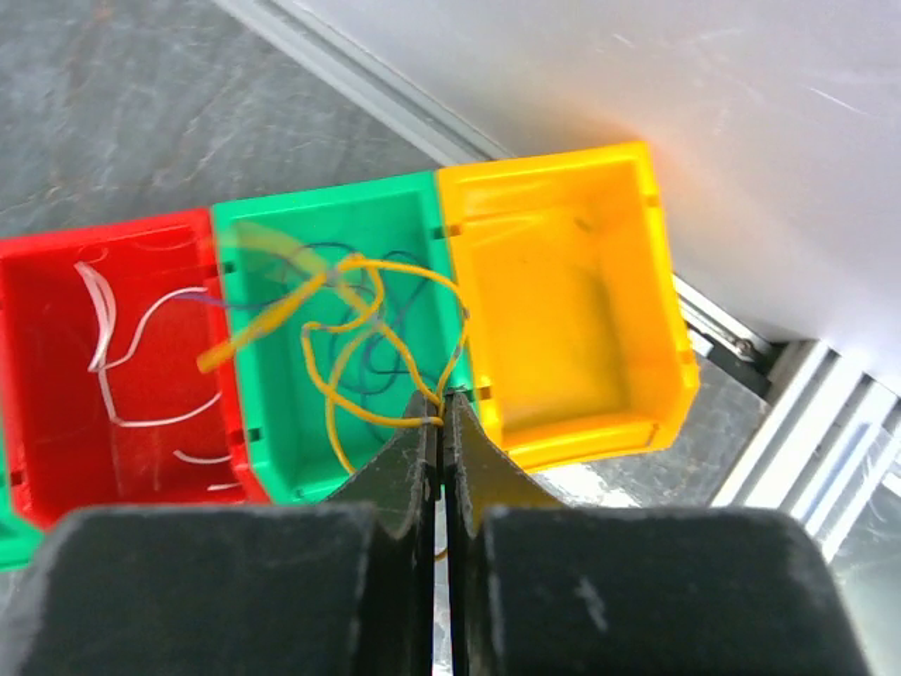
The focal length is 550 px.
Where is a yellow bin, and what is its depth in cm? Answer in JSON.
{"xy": [586, 369], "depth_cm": 37.0}
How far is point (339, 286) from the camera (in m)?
0.362
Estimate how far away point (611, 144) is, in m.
0.328
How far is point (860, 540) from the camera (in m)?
0.371
